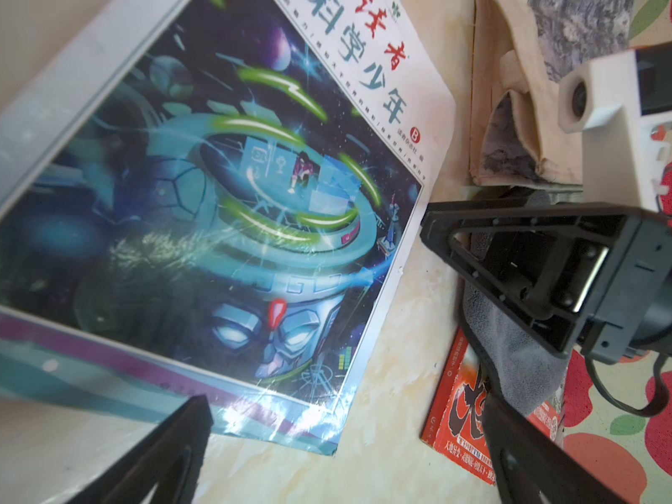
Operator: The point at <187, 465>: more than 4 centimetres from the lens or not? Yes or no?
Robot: yes
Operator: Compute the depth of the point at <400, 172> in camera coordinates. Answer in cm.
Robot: 20.6 centimetres
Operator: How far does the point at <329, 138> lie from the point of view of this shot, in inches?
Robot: 6.4 inches
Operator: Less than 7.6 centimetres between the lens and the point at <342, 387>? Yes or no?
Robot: no
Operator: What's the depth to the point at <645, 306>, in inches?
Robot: 4.7 inches
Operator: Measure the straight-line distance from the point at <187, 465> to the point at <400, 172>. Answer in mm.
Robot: 190 millimetres
